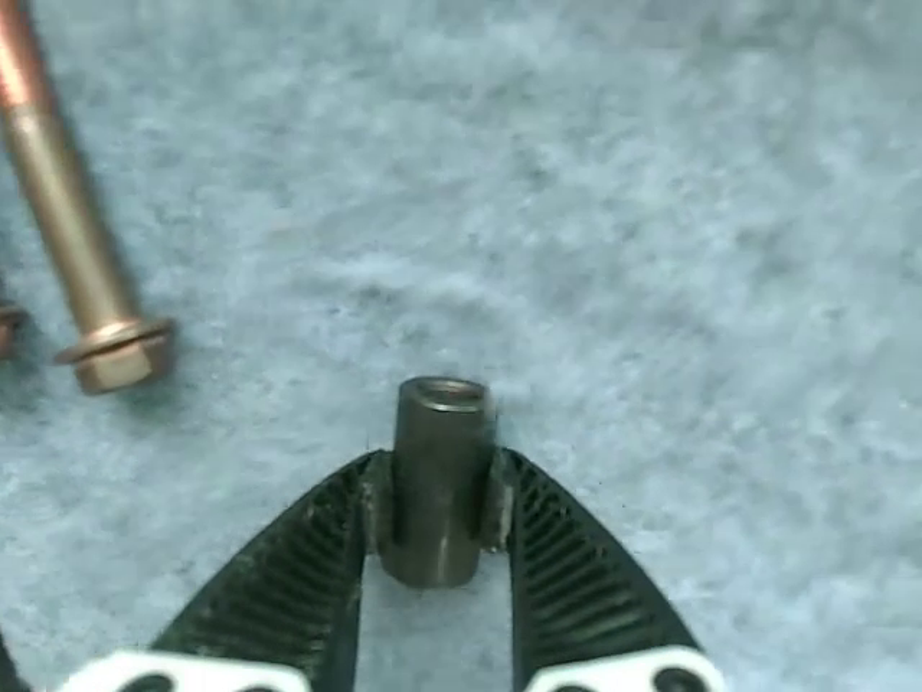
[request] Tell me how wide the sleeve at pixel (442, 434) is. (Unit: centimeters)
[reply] 2.5
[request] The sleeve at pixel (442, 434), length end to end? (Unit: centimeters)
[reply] 3.7
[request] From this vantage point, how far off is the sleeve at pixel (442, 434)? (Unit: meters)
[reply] 0.107
